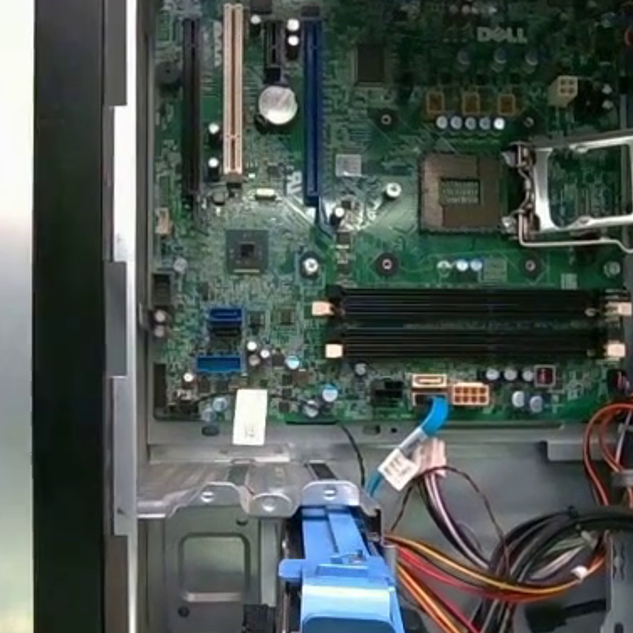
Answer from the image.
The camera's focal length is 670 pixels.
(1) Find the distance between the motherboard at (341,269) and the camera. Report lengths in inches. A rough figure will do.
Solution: 13 in
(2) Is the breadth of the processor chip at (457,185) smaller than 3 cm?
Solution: No
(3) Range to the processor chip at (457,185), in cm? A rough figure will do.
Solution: 34 cm
